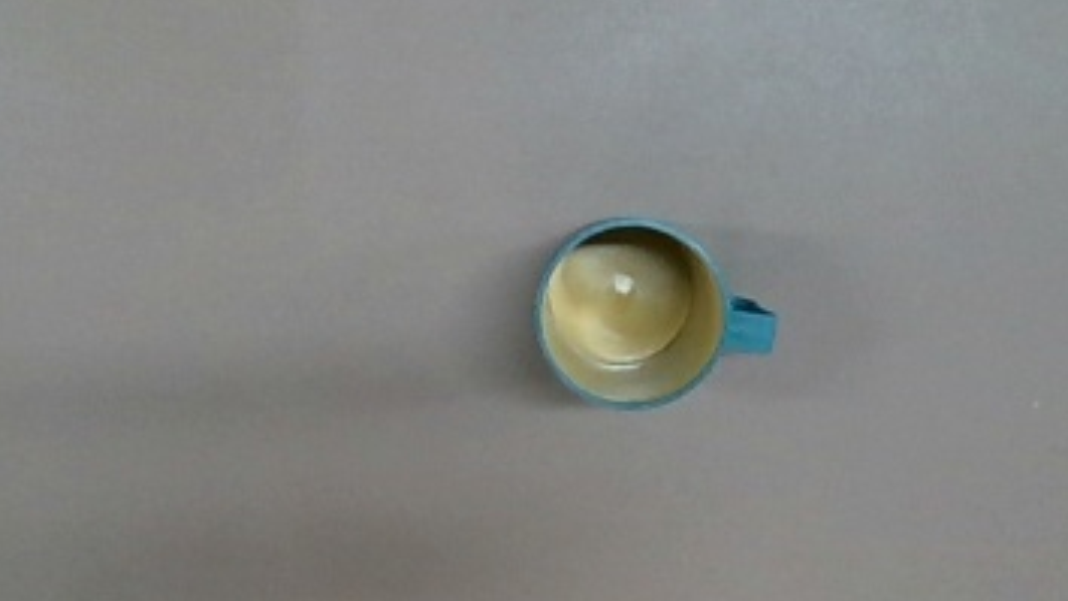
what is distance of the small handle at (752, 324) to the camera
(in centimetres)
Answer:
55.5 centimetres.
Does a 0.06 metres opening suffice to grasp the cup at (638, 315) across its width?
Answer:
No.
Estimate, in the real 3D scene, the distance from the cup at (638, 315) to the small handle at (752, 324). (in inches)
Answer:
2.4 inches.
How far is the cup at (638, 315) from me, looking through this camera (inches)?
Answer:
23.1 inches.
